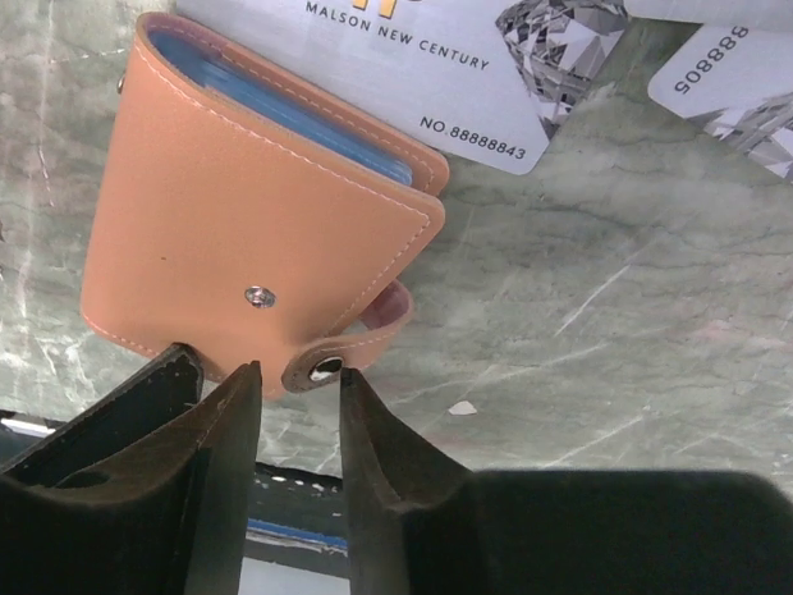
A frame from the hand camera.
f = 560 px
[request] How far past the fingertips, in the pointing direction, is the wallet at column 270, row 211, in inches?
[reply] 0.6 in
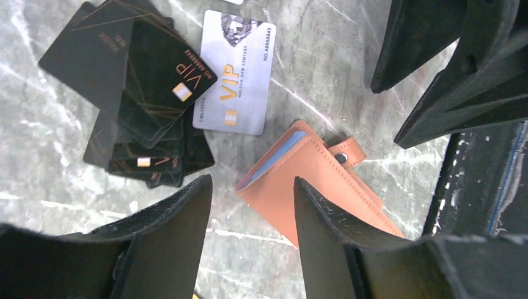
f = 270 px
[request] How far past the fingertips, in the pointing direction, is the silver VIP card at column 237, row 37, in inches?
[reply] 4.4 in
